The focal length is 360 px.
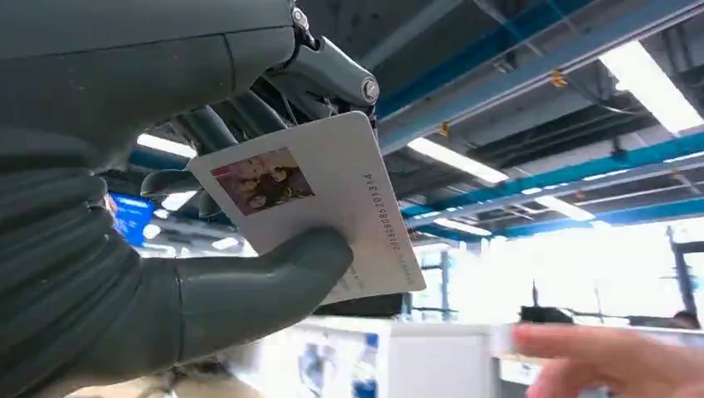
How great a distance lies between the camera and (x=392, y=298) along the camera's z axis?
0.622 m

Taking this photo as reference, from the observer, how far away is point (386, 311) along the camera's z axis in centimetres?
61.7

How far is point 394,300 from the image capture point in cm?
62.4

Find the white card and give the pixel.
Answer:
(320, 208)
